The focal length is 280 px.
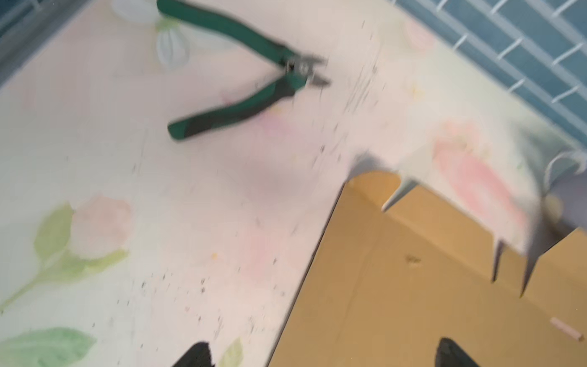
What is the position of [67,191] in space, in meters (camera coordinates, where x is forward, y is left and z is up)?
(0.228, 0.165, -0.005)

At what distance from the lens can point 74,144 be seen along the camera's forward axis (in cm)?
23.9

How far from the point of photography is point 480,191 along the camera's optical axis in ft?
1.132

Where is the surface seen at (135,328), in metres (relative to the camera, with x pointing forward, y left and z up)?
(0.215, 0.112, -0.097)

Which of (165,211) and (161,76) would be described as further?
(161,76)

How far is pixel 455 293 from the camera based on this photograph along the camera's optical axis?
293 millimetres

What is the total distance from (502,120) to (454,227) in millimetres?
212

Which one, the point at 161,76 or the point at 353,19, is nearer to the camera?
the point at 161,76

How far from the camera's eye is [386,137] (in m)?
0.327

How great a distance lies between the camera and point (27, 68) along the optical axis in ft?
0.806

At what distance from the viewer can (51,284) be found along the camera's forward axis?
211 mm

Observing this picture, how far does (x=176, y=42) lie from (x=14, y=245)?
198mm

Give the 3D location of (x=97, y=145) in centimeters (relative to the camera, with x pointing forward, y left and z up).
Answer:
(24.3, 15.4, 2.9)

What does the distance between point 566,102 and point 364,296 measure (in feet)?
1.607

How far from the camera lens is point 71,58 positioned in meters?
0.256

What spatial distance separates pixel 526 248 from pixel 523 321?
8.7cm

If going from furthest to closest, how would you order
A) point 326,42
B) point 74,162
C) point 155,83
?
1. point 326,42
2. point 155,83
3. point 74,162

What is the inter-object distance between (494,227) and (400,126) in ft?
0.565

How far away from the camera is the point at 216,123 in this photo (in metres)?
0.262

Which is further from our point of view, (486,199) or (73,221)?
(486,199)

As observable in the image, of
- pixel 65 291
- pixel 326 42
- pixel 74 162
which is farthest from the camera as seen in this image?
pixel 326 42

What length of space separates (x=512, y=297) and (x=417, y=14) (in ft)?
1.316

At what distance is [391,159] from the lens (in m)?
0.320
